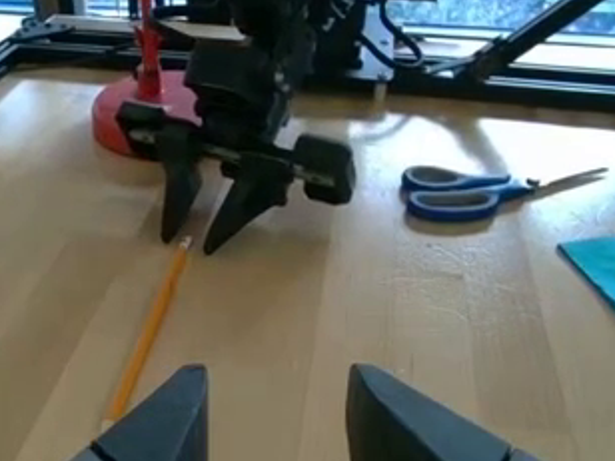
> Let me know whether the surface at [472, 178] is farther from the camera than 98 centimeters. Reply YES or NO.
NO
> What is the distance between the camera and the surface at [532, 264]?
About 49.8 centimeters
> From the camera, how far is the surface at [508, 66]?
About 75.3 centimeters
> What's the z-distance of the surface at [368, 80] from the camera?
About 72.8 centimeters
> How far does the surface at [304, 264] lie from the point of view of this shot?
About 47.4 centimeters
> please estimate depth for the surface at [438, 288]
About 46.5 centimeters
